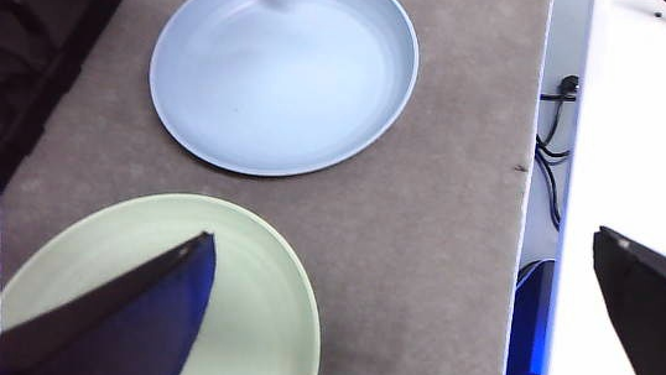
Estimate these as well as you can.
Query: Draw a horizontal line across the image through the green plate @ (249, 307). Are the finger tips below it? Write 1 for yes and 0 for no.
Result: 0
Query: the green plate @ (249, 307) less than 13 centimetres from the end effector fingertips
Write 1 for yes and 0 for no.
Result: 0
